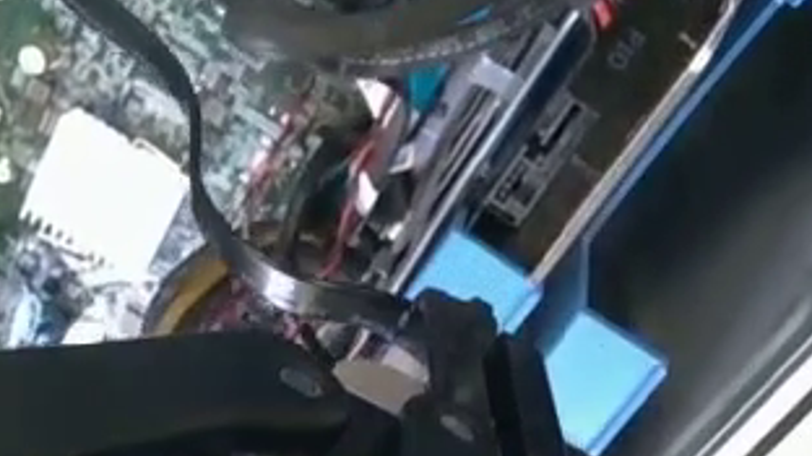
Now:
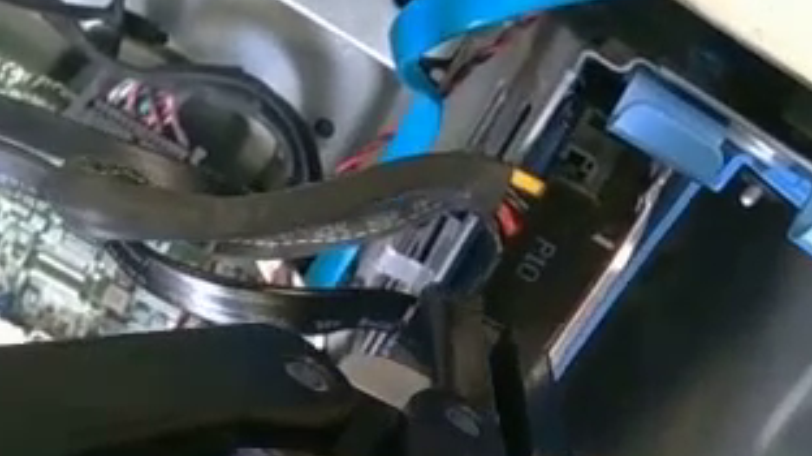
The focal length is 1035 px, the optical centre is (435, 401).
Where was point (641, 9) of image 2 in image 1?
out of view
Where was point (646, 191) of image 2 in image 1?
out of view
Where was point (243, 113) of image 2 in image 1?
out of view
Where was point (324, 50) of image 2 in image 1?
out of view
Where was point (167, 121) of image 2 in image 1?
out of view
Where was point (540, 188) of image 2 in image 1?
out of view
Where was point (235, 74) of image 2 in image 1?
out of view
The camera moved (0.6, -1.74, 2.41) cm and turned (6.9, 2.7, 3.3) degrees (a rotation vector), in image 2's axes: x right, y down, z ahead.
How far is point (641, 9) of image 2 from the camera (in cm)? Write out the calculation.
Match in image 1: out of view, so can't triangulate
Depth ~ 14.5 cm
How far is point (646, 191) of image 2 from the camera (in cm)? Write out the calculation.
Match in image 1: out of view, so can't triangulate
Depth ~ 15.5 cm
